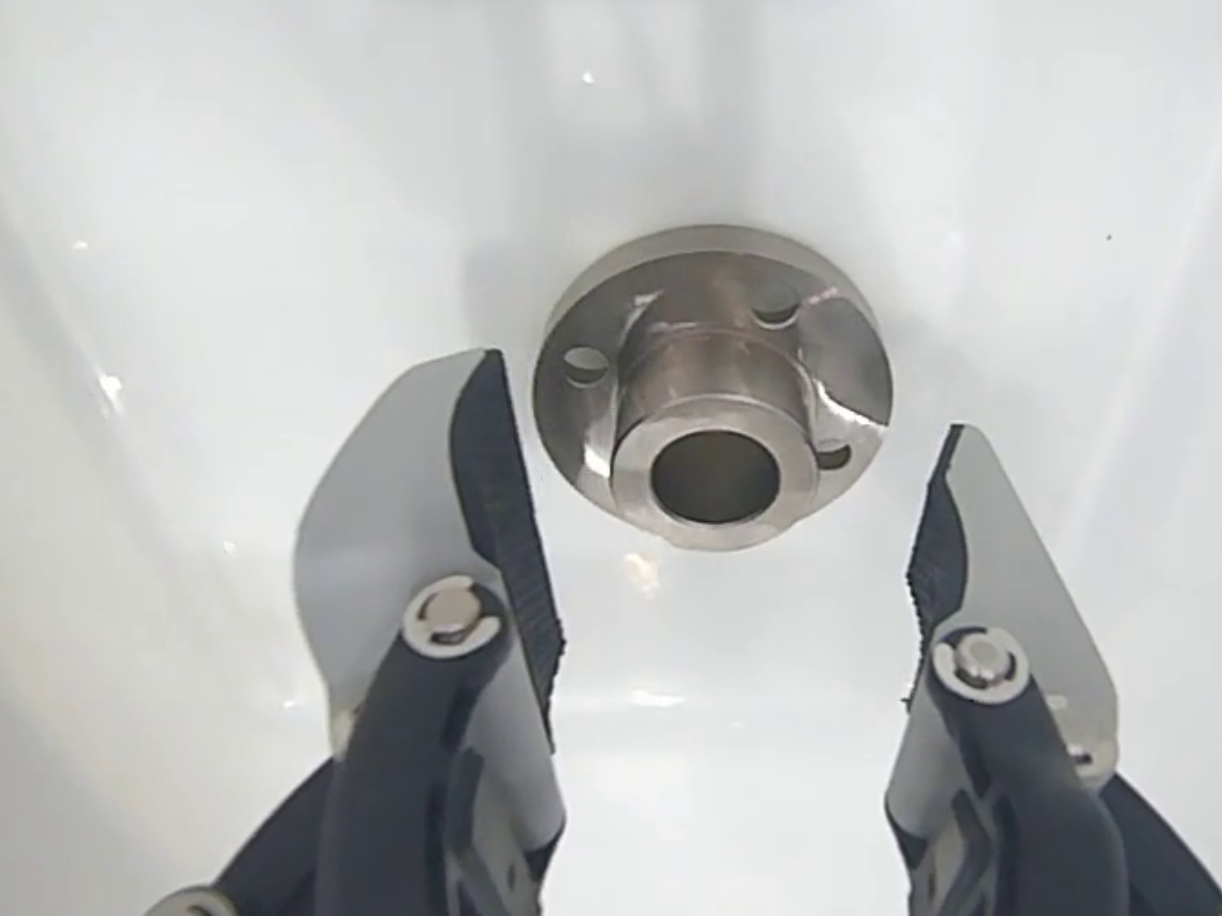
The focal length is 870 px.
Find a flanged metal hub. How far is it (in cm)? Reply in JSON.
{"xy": [714, 390], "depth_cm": 12.3}
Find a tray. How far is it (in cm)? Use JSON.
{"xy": [122, 22], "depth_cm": 10.6}
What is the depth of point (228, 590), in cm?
17.2
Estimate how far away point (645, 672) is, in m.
0.195
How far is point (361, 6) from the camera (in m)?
0.107
